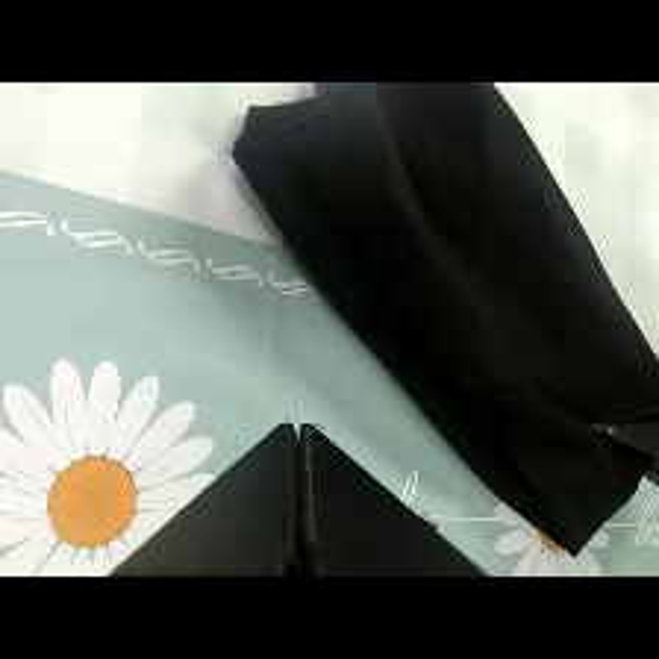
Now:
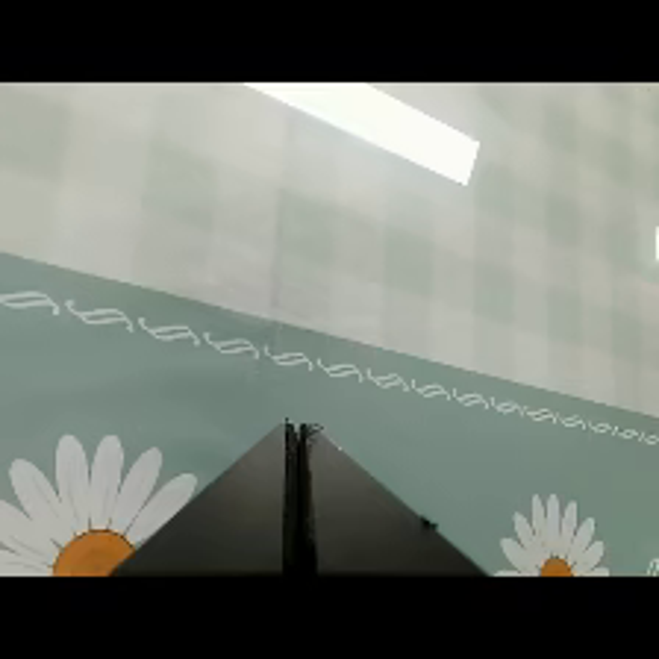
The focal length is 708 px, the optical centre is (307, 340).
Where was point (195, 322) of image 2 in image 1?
[196, 247]
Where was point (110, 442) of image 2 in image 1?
[107, 368]
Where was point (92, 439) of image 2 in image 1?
[88, 365]
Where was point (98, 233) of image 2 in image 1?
[94, 150]
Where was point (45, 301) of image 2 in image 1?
[39, 221]
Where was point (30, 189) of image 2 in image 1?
[22, 100]
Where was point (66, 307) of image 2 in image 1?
[60, 227]
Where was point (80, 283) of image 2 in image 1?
[76, 203]
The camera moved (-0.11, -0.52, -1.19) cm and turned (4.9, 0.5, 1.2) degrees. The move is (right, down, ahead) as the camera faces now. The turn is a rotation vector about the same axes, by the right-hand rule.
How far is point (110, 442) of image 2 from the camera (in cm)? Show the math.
Same point in image 1: (107, 368)
Lens distortion: small
Corrected for the turn = (107, 368) rotated by (-4.9, -0.5, -1.2) degrees = (100, 433)
Shift in x = 100 − 110 = -10 px
Pixels from centre = 100 − 307 = -207 px
Depth = (focal length × move right − pixels from centre × move ahead) / shift = (708 × (-0.11) − (-207) × (-1.19)) / (-10) = (-77.88 − 246.33) / (-10) = -324.21 / (-10) = 32.4 cm
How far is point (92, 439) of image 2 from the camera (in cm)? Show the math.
Same point in image 1: (88, 365)
Lens distortion: small
Corrected for the turn = (88, 365) rotated by (-4.9, -0.5, -1.2) degrees = (81, 431)
Shift in x = 81 − 92 = -11 px
Pixels from centre = 81 − 307 = -226 px
Depth = (focal length × move right − pixels from centre × move ahead) / shift = (708 × (-0.11) − (-226) × (-1.19)) / (-11) = (-77.88 − 268.94) / (-11) = -346.82 / (-11) = 31.5 cm
